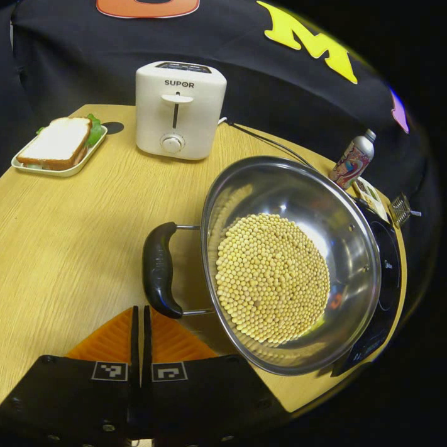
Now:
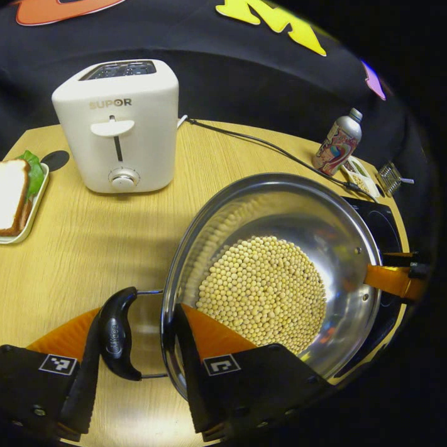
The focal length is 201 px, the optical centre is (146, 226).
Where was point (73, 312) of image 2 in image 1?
[102, 238]
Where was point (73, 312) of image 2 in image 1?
[102, 239]
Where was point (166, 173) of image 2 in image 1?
[205, 149]
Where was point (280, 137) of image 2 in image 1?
[303, 151]
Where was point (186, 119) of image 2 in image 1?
[225, 120]
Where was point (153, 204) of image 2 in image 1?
[190, 170]
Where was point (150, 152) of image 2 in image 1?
[197, 126]
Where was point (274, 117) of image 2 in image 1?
[302, 135]
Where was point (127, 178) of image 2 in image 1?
[176, 140]
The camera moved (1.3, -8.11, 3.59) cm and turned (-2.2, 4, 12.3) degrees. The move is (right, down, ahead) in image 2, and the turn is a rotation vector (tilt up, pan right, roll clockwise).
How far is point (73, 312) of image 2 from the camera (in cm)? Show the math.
Same point in image 1: (102, 239)
Lens distortion: too large to triangulate
Depth by eye ≈ 17.3 cm
